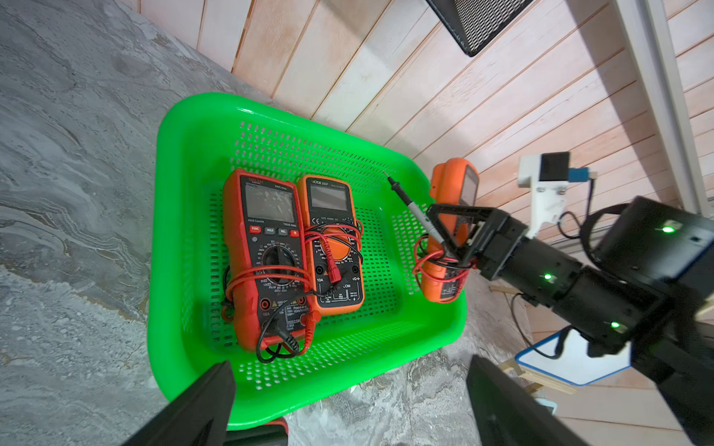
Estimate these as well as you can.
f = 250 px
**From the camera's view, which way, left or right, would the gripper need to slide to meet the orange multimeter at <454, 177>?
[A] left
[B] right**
[B]

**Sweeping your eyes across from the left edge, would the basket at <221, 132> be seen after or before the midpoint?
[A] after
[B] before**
[B]

